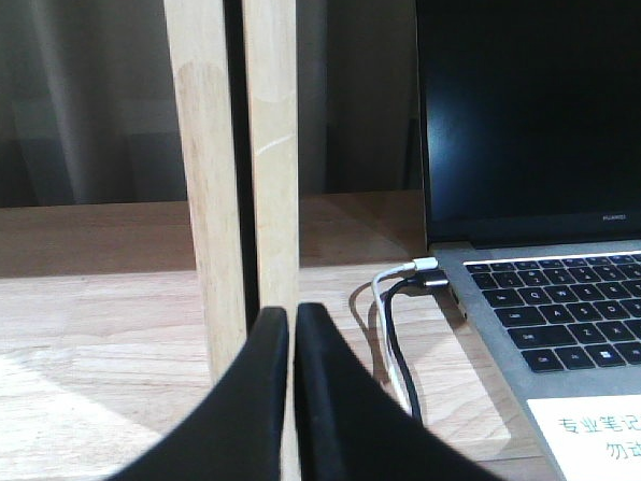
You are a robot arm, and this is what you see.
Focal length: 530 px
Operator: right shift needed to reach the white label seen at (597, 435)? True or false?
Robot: True
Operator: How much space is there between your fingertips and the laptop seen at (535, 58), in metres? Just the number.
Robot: 0.379
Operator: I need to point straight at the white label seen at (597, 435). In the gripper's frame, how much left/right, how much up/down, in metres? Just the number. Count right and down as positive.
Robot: (0.155, 0.132)
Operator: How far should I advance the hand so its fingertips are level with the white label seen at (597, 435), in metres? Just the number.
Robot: 0.105
